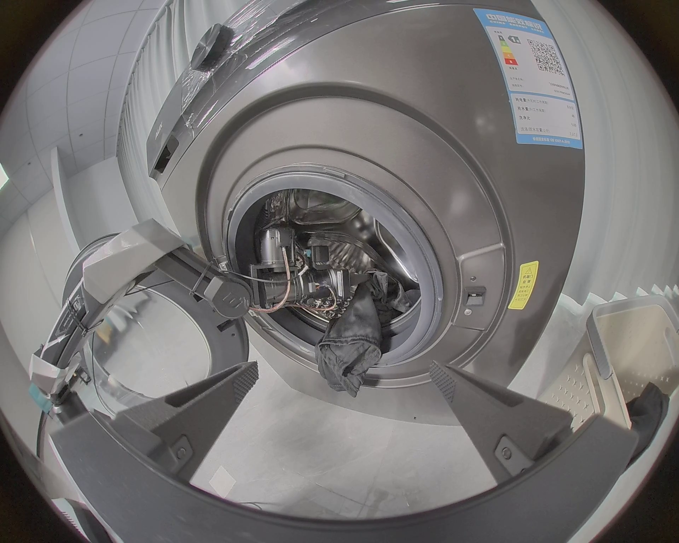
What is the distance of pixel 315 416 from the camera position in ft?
1.570

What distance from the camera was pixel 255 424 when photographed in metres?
0.480

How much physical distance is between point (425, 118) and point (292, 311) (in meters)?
0.378

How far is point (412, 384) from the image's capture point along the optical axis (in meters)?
0.272

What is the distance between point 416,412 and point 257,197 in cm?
51.4

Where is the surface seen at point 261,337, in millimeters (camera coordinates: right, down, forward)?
(-182, 154, 391)

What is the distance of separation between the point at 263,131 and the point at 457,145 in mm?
170

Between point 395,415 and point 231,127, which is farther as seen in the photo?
point 395,415

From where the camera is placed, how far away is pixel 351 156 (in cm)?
13.7

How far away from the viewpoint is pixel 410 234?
14.9 centimetres

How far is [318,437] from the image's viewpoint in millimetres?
419

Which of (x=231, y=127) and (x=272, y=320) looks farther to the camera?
(x=272, y=320)

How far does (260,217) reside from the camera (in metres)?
0.267

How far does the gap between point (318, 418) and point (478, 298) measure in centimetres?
57.0

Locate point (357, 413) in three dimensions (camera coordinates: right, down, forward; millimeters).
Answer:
(51, 423, 459)

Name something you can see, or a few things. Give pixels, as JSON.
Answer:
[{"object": "dark cloth", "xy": [647, 410]}]

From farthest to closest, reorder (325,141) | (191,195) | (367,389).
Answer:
(367,389), (191,195), (325,141)

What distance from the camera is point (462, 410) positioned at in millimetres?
61
